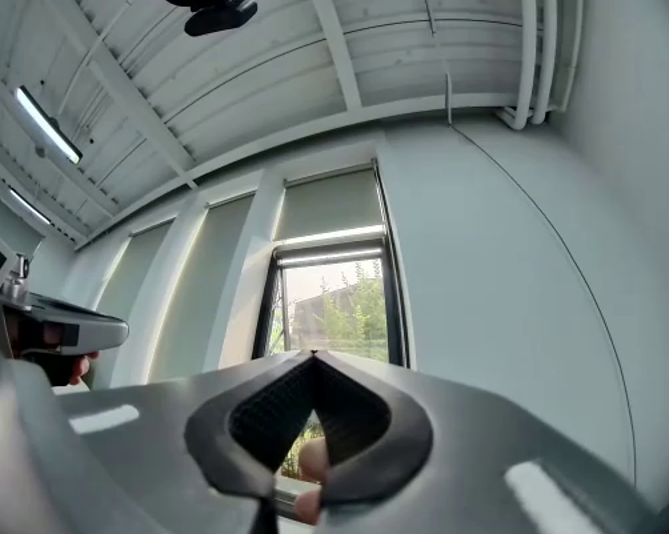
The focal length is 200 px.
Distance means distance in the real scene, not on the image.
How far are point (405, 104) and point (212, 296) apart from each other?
1.818 m

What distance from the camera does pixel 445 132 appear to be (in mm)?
1120

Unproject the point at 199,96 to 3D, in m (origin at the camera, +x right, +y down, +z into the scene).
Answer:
(-1.069, -1.380, 1.090)

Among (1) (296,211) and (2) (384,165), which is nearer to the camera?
(2) (384,165)

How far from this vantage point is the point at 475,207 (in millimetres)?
793

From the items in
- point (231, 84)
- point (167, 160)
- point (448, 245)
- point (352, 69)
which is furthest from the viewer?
point (167, 160)

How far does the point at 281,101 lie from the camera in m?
1.213

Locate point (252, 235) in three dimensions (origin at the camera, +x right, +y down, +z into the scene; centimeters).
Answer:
(-45.4, -17.6, 105.0)

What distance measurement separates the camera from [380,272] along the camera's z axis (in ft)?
3.975

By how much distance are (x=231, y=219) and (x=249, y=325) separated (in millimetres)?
985

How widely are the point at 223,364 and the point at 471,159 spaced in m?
1.618

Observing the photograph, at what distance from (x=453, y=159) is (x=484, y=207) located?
390mm

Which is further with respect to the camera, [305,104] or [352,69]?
[305,104]

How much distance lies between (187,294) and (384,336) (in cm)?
137.1

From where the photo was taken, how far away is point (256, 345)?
99.5cm

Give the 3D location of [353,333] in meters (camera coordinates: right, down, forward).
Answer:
(0.118, 0.399, 1.187)

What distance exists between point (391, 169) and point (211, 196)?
1.613 meters

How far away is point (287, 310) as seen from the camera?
4.289 ft

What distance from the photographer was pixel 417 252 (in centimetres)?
76.4

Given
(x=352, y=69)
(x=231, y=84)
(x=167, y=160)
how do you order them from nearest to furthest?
1. (x=352, y=69)
2. (x=231, y=84)
3. (x=167, y=160)

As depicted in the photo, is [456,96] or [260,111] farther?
[260,111]

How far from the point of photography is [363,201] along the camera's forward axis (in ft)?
4.101

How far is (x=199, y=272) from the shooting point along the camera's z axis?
131.8 cm
